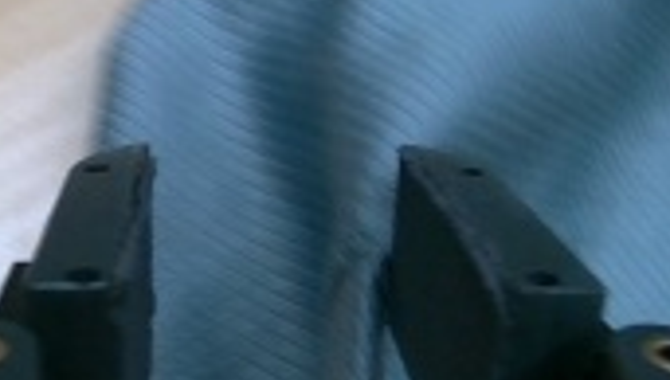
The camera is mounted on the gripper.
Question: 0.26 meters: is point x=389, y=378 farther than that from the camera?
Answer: no

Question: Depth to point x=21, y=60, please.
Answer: 16.4 centimeters

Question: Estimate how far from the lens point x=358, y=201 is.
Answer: 13.2 centimeters

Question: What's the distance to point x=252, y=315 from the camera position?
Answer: 13.3 centimeters

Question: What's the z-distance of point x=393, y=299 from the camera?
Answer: 10.8 centimeters

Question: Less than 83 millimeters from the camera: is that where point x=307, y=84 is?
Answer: no

